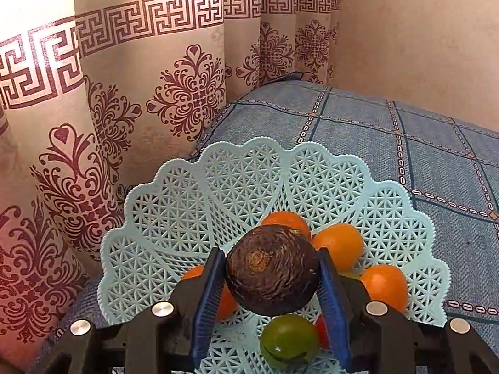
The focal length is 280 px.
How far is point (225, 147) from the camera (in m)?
0.231
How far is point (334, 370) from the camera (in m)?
0.135
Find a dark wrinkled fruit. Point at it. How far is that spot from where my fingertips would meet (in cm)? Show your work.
Where the fingertips would meet: at (267, 259), depth ~ 13.1 cm
Dark wrinkled fruit: at (271, 269), depth ~ 10.4 cm
Ahead = object depth - fingertip depth = 10.4 - 13.1 = -2.7 cm
Right of the fingertips ~ 0.2 cm
Down from the fingertips ~ -0.3 cm
Straight-line distance = sqrt(ahead**2 + right**2 + down**2) = sqrt((-2.7)**2 + 0.2**2 + (-0.3)**2) = 2.7 cm
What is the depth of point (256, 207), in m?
0.240
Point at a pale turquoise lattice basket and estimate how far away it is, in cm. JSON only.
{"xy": [197, 206], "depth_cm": 22.0}
